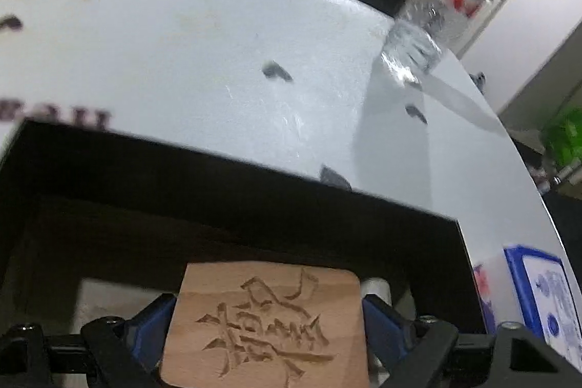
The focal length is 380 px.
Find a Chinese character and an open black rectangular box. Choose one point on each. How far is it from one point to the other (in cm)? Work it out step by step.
Chinese character: at (266, 338), depth ≈ 13.2 cm
Open black rectangular box: at (189, 166), depth ≈ 13.7 cm
Offset in the image plane ≈ 6.7 cm
Depth offset = 13.7 − 13.2 = 0.5 cm
Straight-line distance = √(offset in the image plane² + depth offset²) = √(6.7² + 0.5²) = 6.7 cm
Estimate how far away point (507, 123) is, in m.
1.453
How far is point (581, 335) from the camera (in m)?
0.197
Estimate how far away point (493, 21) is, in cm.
143.0
